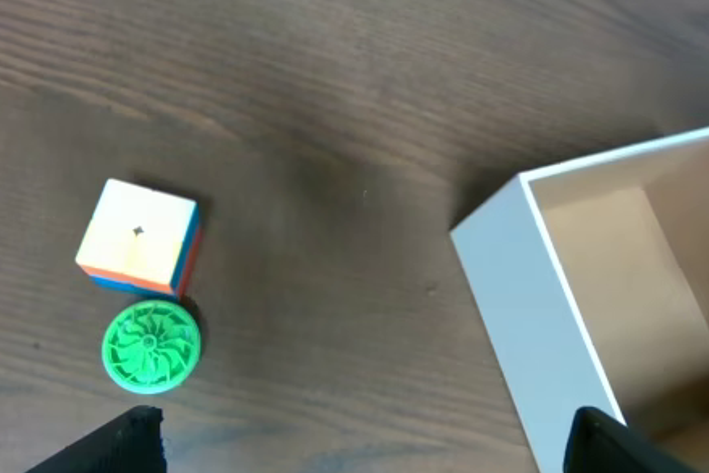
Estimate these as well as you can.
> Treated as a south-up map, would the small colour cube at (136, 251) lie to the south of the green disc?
yes
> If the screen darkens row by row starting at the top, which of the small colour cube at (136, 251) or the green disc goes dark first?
the small colour cube
